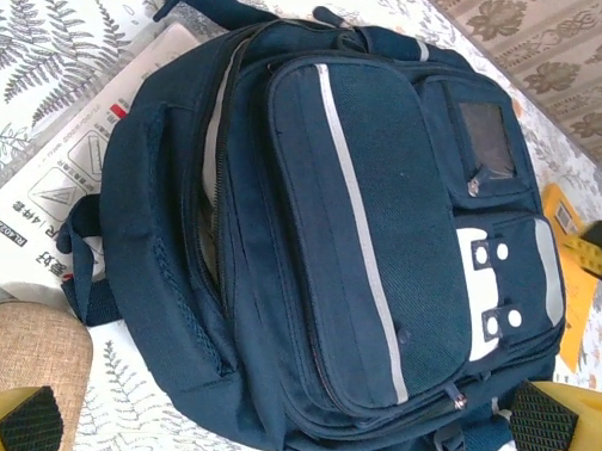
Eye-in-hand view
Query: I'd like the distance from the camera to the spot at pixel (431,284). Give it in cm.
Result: 34.0 cm.
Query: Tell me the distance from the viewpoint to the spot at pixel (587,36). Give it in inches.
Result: 24.3 in.
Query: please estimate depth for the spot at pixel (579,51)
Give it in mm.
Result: 641 mm.
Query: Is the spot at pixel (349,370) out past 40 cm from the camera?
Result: No.
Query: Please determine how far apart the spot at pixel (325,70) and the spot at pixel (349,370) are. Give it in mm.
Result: 195 mm.
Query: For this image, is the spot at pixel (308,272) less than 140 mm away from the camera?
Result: No.
